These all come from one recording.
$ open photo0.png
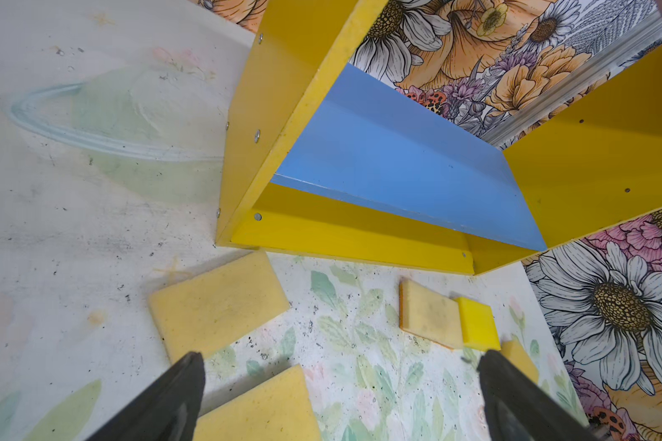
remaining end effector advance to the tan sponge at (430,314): 254 millimetres
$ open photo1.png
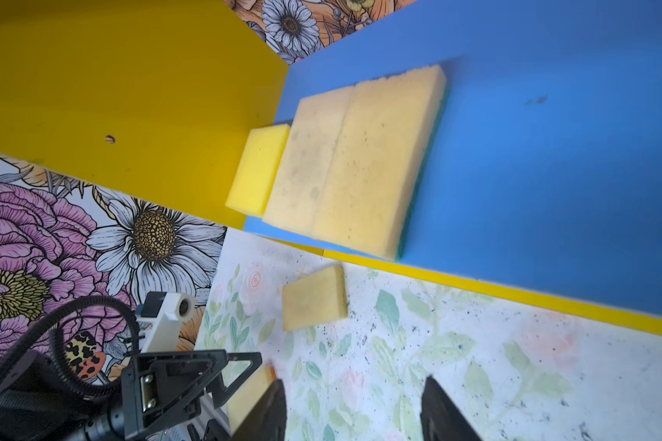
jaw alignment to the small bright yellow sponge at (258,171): 90 millimetres left, then 33 millimetres up
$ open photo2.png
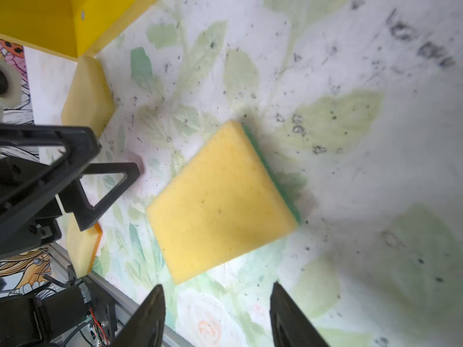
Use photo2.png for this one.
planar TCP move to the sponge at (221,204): 4 millimetres right, then 21 millimetres up
